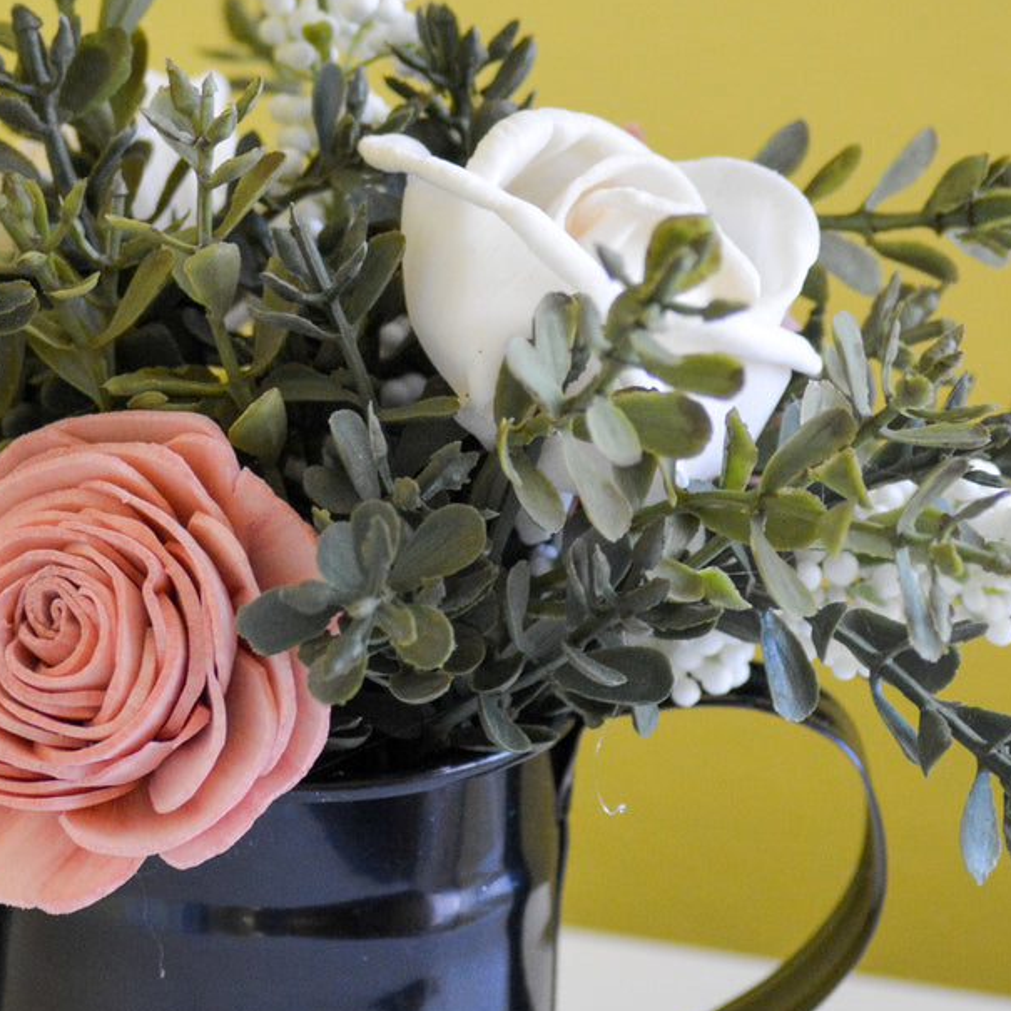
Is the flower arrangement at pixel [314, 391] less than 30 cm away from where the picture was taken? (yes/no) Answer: No.
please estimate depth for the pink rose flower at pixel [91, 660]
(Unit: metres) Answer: 0.439 m, roughly.
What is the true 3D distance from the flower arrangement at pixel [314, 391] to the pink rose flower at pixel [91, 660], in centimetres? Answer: Roughly 5.2 cm in a straight line.
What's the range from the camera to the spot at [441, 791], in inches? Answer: Looks like 18.8 in.
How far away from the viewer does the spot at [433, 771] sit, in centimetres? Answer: Around 47.2 cm.
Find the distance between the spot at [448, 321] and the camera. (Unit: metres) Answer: Around 0.449 m.
